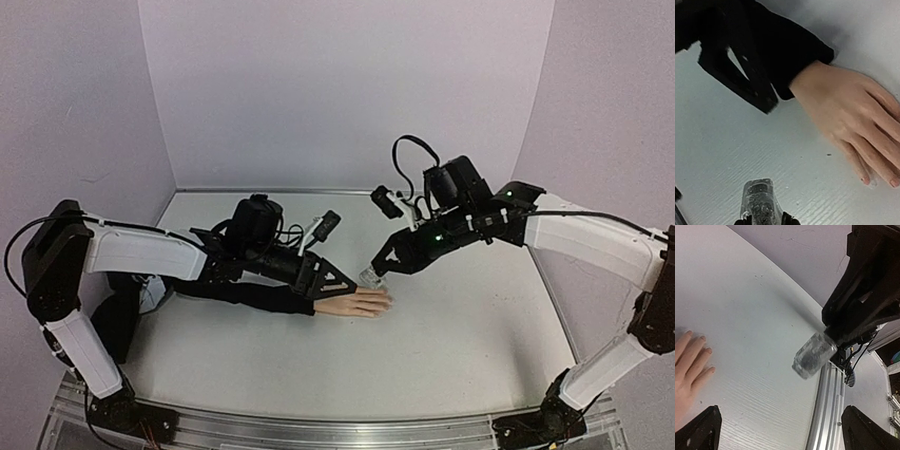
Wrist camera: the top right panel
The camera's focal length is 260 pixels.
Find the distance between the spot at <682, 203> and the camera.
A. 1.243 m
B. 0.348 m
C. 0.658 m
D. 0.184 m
B. 0.348 m
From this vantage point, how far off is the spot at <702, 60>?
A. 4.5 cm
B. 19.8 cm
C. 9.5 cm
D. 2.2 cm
B. 19.8 cm
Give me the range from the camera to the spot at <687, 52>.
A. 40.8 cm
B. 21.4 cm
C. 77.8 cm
A. 40.8 cm
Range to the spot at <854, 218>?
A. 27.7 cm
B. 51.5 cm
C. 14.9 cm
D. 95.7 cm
A. 27.7 cm
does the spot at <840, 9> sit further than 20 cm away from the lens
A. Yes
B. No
A. Yes
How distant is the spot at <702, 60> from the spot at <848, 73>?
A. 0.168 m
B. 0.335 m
A. 0.168 m
